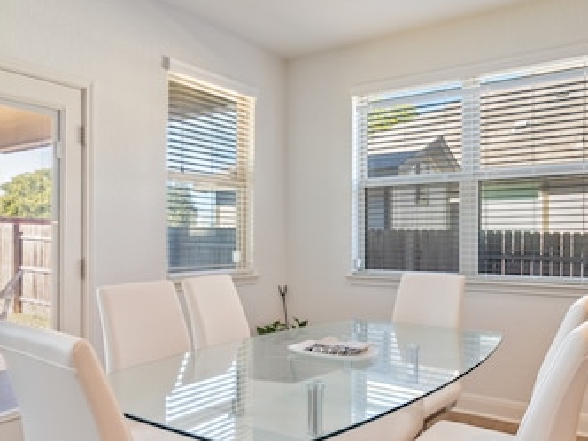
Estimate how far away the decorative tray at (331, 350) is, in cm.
232.9
